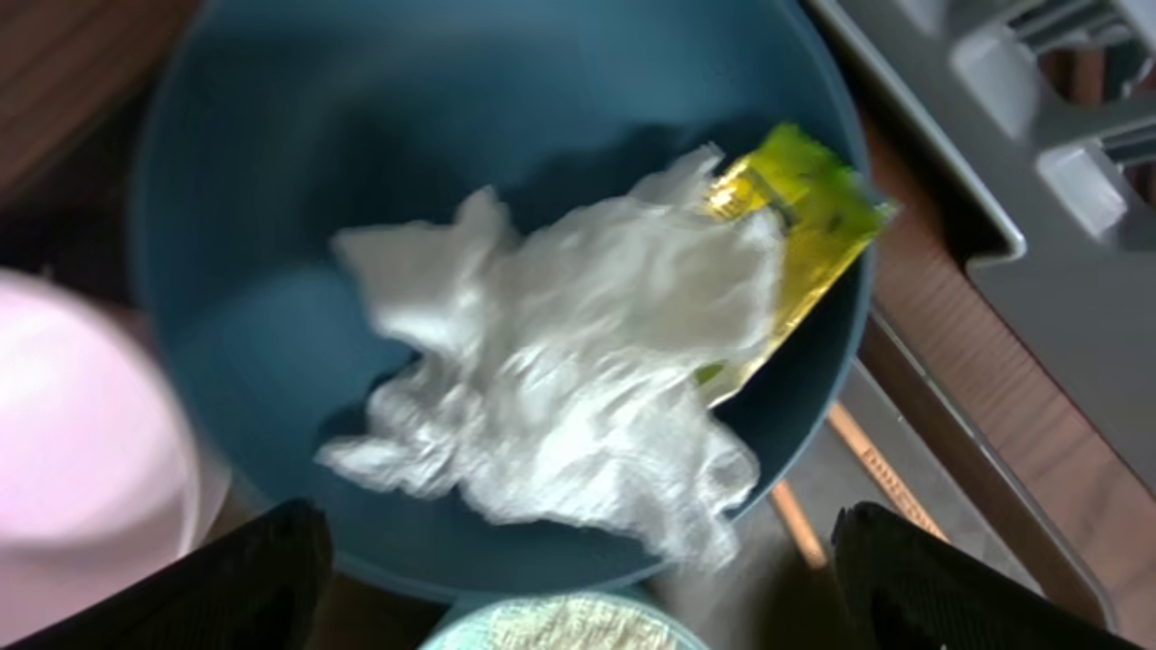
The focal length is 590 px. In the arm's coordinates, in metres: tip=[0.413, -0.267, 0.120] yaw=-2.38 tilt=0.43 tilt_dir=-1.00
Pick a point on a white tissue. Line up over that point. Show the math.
White tissue: pixel (544, 414)
Spot straight below the gripper: (557, 438)
Error right in the picture ≈ -0.004 m
Error up in the picture ≈ 0.007 m
Picture right, in the arm's axes = (cos(yaw), sin(yaw)) = (cos(-2.38), sin(-2.38)) = (-0.724, -0.690)
Picture up, in the arm's axes = (-sin(yaw), cos(yaw)) = (0.690, -0.724)
Move = error right × picture right + error up × picture up = -0.004 × (-0.724, -0.690) + 0.007 × (0.690, -0.724) = (0.008, -0.002) m
Target = tip + move = (0.413, -0.267) + (0.008, -0.002) = (0.421, -0.269) m
Length of the move = √(0.008² + (-0.002)²) = 0.008 m
Lined up to begin with (within 0.02 m)? 0.008 < 0.02, so yes
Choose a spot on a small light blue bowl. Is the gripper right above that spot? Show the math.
Small light blue bowl: pixel (347, 109)
Spot straight below the gripper: (557, 438)
Error right in the picture ≈ -0.069 m
Error up in the picture ≈ 0.102 m
Picture right, in the arm's axes = (cos(yaw), sin(yaw)) = (cos(-2.38), sin(-2.38)) = (-0.724, -0.690)
Picture up, in the arm's axes = (-sin(yaw), cos(yaw)) = (0.690, -0.724)
Move = error right × picture right + error up × picture up = -0.069 × (-0.724, -0.690) + 0.102 × (0.690, -0.724) = (0.120, -0.026) m
Target = tip + move = (0.413, -0.267) + (0.120, -0.026) = (0.533, -0.293) m
Length of the move = √(0.120² + (-0.026)²) = 0.123 m
Lined up (within 0.02 m)? 0.123 ≥ 0.02, so no
